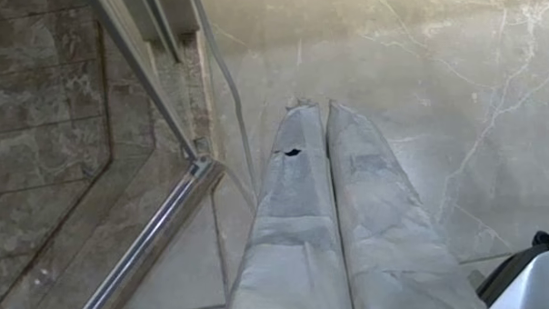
How far do you reckon the spot at <544, 211> is from the spot at <81, 43> (mm)? A rough figure will do. Don't use digits.
Answer:
Six hundred twenty-seven millimetres
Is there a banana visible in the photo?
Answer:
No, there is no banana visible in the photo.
From the spot at <514, 51>, how far is the floor at pixel <506, 70> (mm)? A rough figure will do. Don't use digits.
Answer:
Thirty millimetres
Find the depth of the floor at pixel <506, 70>. (Unit: mm) A rough figure will do. Don't use digits.
Answer:
Seven hundred ninety-five millimetres
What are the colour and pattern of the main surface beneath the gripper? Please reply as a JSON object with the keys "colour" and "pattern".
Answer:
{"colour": "greyish beige", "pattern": "marble-like with pale veins"}
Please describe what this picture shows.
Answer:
The picture shows two grey, wrapped gripper fingers extending over a pale, marble-like surface, with a metal-framed structure and brown tiling on the left and a black and silver object partly visible at the lower right.
